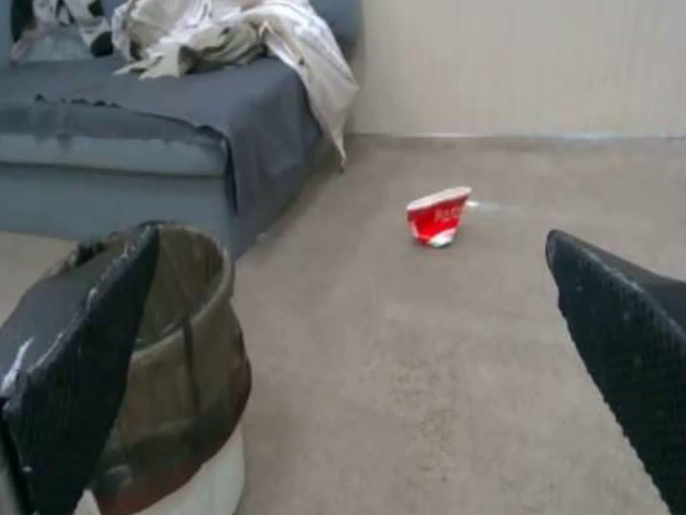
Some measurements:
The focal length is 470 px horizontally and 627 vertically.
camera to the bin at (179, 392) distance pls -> Approximately 45.3 cm.
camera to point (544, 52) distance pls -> Approximately 143.1 cm.
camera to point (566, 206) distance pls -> Approximately 116.0 cm.
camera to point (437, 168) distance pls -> Approximately 140.3 cm.
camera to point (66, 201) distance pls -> Approximately 118.5 cm.
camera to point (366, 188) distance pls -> Approximately 133.8 cm.
